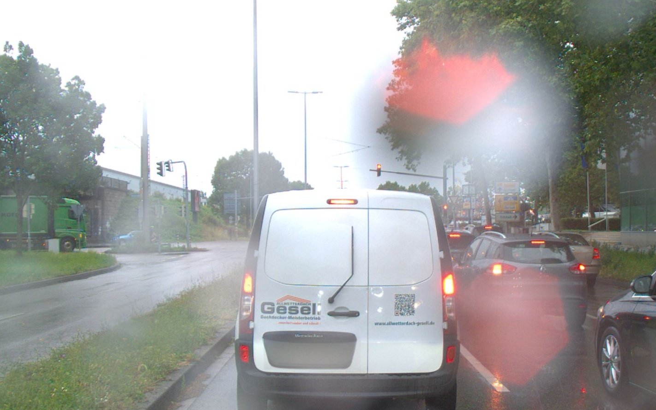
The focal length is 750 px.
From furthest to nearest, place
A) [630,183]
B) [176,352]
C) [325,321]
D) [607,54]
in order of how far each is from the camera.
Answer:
[630,183], [607,54], [176,352], [325,321]

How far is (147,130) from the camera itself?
53.1 m

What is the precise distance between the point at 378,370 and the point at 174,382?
188 cm

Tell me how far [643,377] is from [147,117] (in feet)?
163

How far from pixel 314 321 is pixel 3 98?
2923 cm

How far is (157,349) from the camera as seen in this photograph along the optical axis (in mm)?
7559

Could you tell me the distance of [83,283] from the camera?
78.8 feet

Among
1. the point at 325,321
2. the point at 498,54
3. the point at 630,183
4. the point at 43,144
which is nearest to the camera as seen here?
the point at 325,321

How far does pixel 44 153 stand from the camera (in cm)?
3595

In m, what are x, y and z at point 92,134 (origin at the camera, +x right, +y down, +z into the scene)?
(-10.52, -3.00, 33.99)

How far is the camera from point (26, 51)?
31.7m

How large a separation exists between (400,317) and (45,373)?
10.5 feet

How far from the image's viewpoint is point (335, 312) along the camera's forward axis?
216 inches

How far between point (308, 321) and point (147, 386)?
1.75 metres

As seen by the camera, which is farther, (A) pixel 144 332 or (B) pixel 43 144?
(B) pixel 43 144

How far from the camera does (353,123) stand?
5.49 metres

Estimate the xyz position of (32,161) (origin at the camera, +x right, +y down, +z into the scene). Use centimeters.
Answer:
(-1200, -166, 3095)

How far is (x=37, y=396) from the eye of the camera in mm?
5850

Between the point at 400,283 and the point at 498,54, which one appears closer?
the point at 400,283

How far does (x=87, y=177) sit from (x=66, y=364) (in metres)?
25.7

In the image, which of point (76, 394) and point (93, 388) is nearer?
point (76, 394)

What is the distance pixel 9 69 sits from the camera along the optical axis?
31.5 m

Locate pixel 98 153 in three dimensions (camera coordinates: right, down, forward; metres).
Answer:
(-10.16, -2.14, 33.57)
